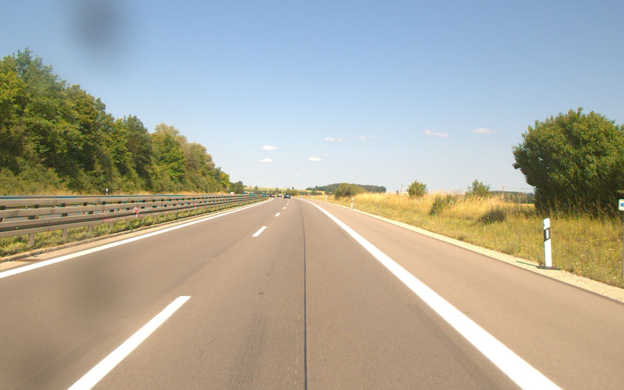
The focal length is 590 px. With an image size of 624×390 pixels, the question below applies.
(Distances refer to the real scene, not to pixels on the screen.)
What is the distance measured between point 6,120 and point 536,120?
141 ft

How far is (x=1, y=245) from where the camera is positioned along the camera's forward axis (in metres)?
13.3

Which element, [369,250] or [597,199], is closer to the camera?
[369,250]

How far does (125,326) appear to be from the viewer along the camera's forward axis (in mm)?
6734

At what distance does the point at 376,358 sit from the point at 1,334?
400cm

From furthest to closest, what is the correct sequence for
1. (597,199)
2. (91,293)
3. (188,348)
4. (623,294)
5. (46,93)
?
(46,93)
(597,199)
(623,294)
(91,293)
(188,348)

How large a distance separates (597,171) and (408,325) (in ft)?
49.8

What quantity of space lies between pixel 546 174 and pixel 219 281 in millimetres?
16230

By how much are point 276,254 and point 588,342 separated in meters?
9.26

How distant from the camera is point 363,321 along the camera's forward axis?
23.1 ft

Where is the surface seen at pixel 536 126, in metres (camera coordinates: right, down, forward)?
(8.64, -2.51, 22.71)

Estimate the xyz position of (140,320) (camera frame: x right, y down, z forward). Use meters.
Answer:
(-2.04, 1.42, 7.03)

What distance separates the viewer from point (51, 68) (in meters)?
61.7

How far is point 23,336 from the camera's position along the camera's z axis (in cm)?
617

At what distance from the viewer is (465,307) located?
8.02 meters

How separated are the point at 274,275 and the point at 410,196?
4176 cm

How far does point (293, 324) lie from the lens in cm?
693

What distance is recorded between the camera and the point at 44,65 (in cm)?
5955

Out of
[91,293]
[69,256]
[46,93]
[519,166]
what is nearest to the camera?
[91,293]

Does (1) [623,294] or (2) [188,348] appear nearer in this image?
(2) [188,348]

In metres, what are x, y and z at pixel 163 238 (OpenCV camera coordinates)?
(-4.83, 1.35, 19.19)

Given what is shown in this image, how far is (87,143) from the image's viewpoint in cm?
6848

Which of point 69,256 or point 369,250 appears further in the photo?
point 369,250
